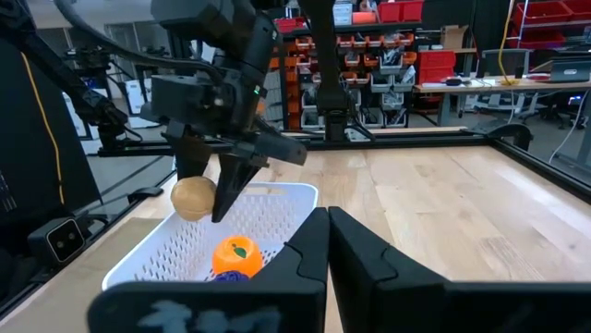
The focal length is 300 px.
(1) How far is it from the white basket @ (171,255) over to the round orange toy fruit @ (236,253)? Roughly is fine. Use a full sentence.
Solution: Going straight from the white basket @ (171,255) to the round orange toy fruit @ (236,253) covers 7 centimetres.
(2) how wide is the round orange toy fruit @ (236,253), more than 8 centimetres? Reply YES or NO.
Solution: NO
